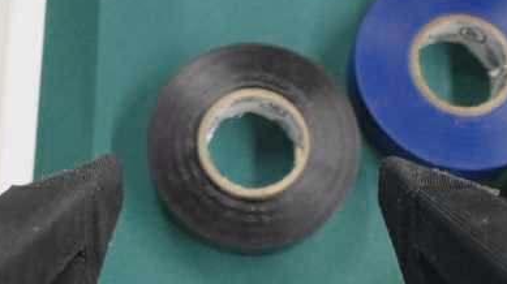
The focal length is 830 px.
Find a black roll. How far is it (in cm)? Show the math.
Location: (239, 80)
Endpoints: (149, 147), (359, 147)
Apparent span = 359 − 149 = 210 px
Actual span ≈ 6.9 cm
Depth = focal length × actual span / apparent span = 830 × 6.9 / 210 = 27.3 cm
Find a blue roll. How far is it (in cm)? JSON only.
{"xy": [473, 8], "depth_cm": 29.3}
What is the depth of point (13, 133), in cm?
24.0
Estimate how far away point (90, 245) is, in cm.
14.7
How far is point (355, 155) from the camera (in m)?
0.274
